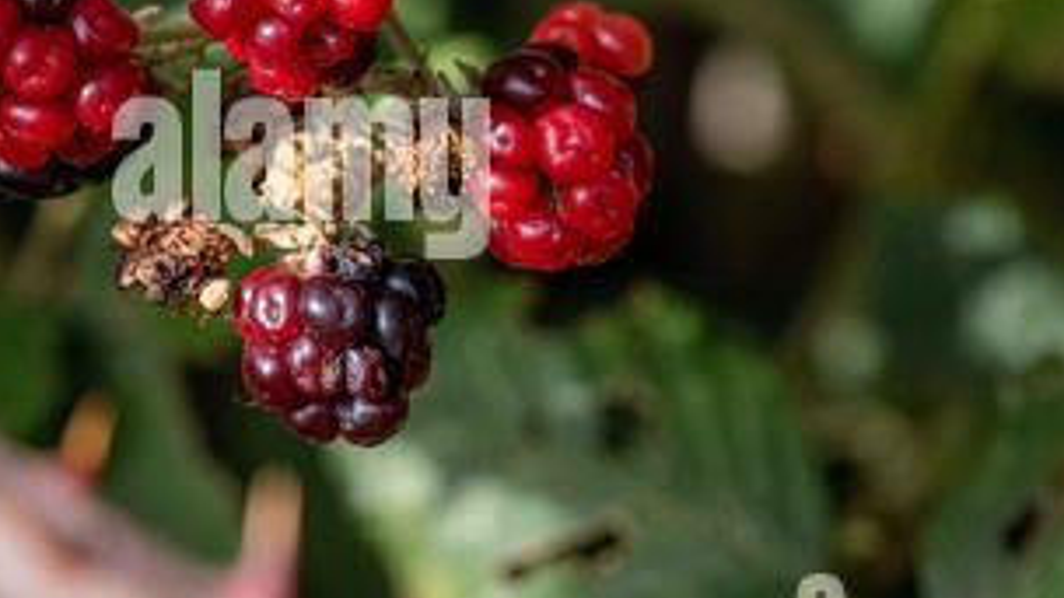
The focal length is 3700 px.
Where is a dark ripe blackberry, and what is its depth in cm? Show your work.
Pixel: (337, 340)
Edge pixels: (257, 403), (428, 267)
Span in pixels = √((428 − 257)² + (403 − 267)²) = 218 px
True span ≈ 1.5 cm
Depth = focal length × true span / span in pixels = 3700 × 1.5 / 218 = 25.5 cm
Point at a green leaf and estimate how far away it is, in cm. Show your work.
Pixel: (593, 501)
Edge pixels: (351, 494), (824, 505)
Span in pixels = √((824 − 351)² + (505 − 494)²) = 473 px
True span ≈ 4.4 cm
Depth = focal length × true span / span in pixels = 3700 × 4.4 / 473 = 34.4 cm
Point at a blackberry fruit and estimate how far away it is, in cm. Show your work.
Pixel: (565, 141)
Edge pixels: (544, 271), (589, 5)
Span in pixels = √((589 − 544)² + (271 − 5)²) = 270 px
True span ≈ 1.9 cm
Depth = focal length × true span / span in pixels = 3700 × 1.9 / 270 = 26.0 cm
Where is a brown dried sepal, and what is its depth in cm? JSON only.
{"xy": [176, 260], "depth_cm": 25.3}
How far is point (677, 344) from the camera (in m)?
0.354
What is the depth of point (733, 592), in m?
0.338
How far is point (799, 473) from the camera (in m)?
0.348
